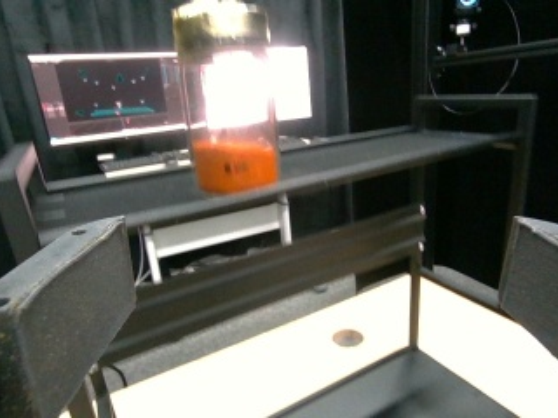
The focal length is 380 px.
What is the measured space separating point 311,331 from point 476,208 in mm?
997

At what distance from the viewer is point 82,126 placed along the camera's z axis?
1790mm

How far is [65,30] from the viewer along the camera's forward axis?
1900 mm

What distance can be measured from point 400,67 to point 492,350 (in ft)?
3.929

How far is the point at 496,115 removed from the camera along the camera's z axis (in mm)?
1243

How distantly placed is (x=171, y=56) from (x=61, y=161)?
2.573 feet

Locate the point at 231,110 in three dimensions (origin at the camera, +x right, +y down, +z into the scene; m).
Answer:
(-0.028, -0.057, 0.220)

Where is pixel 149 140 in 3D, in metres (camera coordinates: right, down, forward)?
(-0.711, -0.376, 2.066)

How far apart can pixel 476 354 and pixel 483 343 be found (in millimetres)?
26

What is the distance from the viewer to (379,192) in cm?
157.5

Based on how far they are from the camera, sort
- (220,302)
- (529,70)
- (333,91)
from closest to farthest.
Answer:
1. (220,302)
2. (529,70)
3. (333,91)

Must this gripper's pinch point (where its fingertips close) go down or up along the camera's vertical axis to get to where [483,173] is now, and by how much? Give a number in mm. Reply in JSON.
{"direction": "up", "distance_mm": 126}

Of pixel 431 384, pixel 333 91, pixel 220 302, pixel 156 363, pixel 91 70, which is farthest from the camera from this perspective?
pixel 333 91

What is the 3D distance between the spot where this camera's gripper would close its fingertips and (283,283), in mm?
207

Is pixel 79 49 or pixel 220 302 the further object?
pixel 79 49

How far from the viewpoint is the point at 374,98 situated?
1486 mm

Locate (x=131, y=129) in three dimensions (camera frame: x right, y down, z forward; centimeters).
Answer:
(-74.8, -40.3, 191.6)

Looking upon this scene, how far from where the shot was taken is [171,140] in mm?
2129

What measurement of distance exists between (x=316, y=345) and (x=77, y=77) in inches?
70.44

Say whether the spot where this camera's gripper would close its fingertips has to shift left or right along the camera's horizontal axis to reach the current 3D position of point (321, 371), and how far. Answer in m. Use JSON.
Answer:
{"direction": "right", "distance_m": 0.043}

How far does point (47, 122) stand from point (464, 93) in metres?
1.753

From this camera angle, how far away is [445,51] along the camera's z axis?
4.430 feet

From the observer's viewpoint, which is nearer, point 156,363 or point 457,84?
point 156,363

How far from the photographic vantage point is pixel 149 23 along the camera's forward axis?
2066 millimetres

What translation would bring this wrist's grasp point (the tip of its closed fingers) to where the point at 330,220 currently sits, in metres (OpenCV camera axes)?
(0.258, 0.052, 1.861)

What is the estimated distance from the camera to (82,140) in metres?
1.798

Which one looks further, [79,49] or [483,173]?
[79,49]
